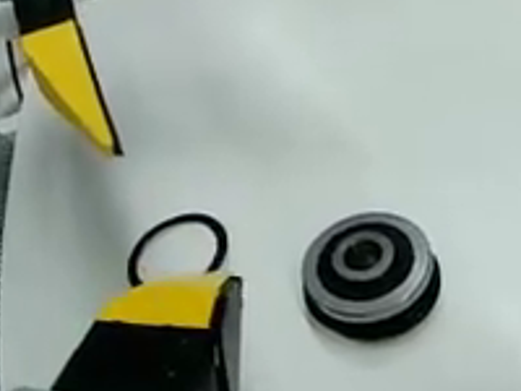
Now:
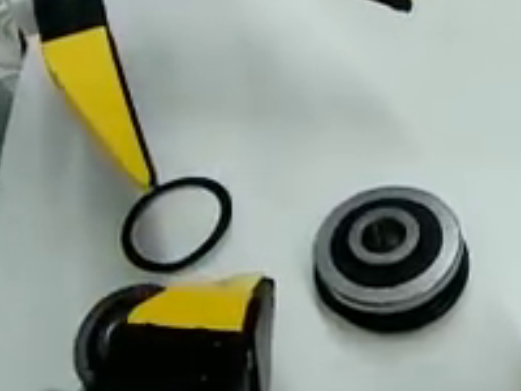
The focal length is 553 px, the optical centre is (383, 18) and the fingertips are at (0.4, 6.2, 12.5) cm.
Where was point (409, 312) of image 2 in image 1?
[387, 321]
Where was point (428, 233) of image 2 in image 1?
[401, 252]
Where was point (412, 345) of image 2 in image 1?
[392, 351]
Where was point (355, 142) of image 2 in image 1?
[330, 168]
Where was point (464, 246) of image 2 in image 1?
[435, 262]
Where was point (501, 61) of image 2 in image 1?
[466, 88]
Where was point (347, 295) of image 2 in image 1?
[333, 308]
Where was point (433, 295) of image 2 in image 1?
[408, 306]
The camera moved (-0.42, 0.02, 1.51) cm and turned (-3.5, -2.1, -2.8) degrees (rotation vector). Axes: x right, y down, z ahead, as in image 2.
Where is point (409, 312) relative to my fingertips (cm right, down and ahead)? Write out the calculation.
Match in image 1: (387, 321)
Lens distortion: too large to triangulate
Depth by eye ≈ 13.1 cm
Right of the camera ≈ 0.7 cm
Down from the camera ≈ 7.8 cm
Offset = (right, down, depth) - fingertips = (0.7, 7.8, 13.1) - (0.4, 6.2, 12.5) = (0.3, 1.6, 0.6) cm
Is that point where the fingertips would close? maybe
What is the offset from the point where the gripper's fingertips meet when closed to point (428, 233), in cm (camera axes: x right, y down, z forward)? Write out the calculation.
Match in image 1: (401, 252)
Lens distortion: too large to triangulate
Depth by eye ≈ 14.5 cm
Right of the camera ≈ 1.2 cm
Down from the camera ≈ 6.0 cm
Offset = (right, down, depth) - fingertips = (1.2, 6.0, 14.5) - (0.4, 6.2, 12.5) = (0.8, -0.2, 2.0) cm
Is that point where the fingertips would close? no
